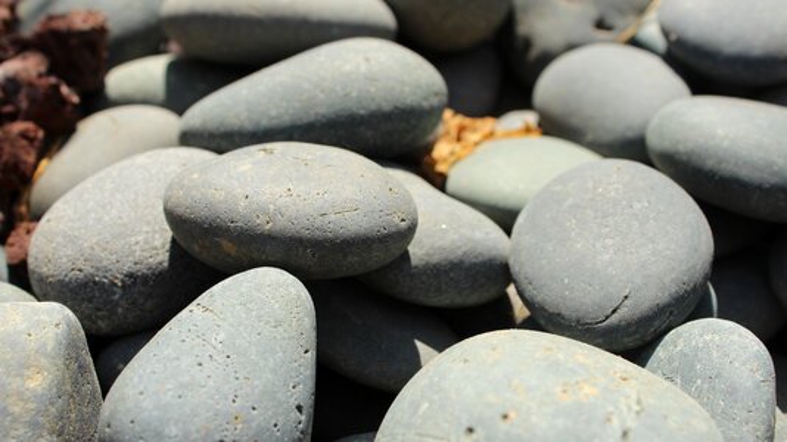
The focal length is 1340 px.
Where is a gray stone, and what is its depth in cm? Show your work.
Position in the image: (326, 100)
Edges: (184, 118), (444, 89)
Apparent size = sqrt((444 - 184)**2 + (118 - 89)**2) = 262 px
Physical size ~ 8.0 cm
Distance from the camera = focal length * physical size / apparent size = 1340 * 8.0 / 262 = 40.9 cm
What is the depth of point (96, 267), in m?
0.372
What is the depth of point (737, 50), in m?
0.429
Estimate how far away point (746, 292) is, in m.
0.410
